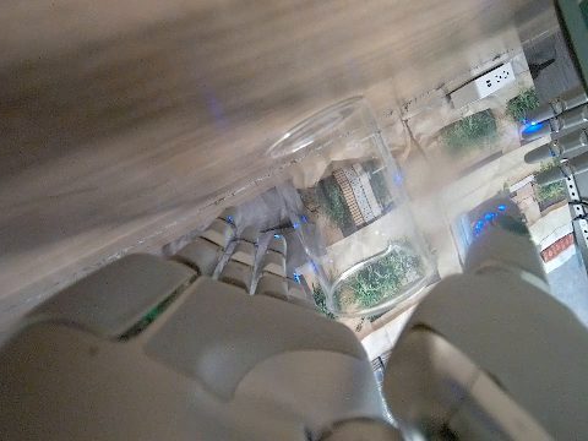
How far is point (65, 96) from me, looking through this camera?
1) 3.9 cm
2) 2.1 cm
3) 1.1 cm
1

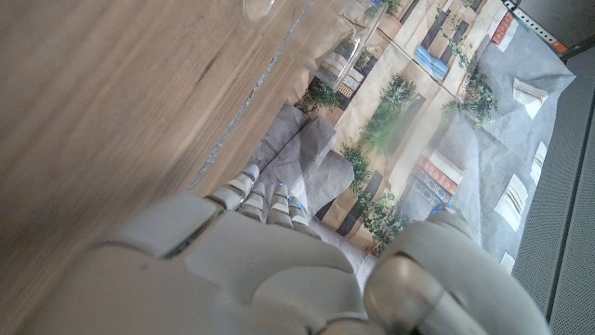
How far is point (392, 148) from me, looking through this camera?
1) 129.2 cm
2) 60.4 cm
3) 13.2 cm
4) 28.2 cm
2

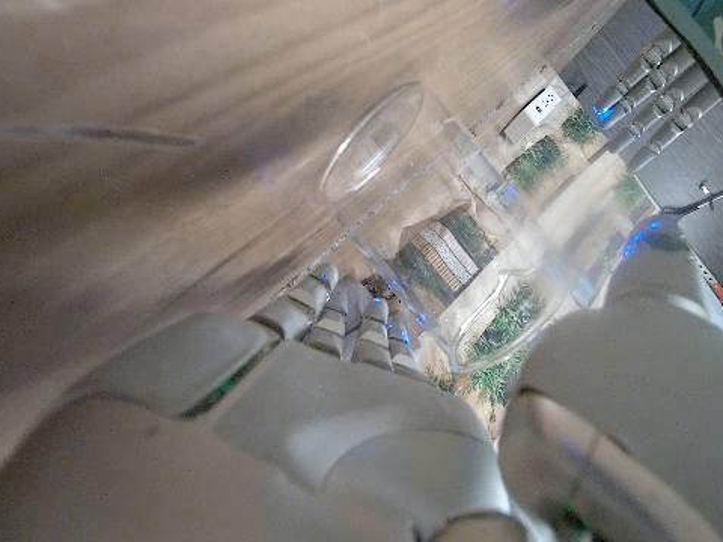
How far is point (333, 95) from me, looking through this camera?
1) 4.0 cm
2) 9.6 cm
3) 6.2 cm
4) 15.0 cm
2

